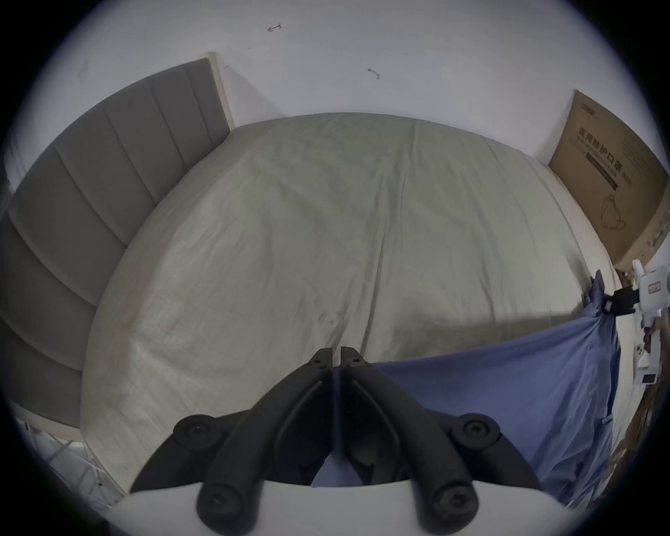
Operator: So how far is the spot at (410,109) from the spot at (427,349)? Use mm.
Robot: 781
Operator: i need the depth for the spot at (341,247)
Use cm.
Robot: 24.3
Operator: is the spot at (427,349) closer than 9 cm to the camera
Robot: Nope
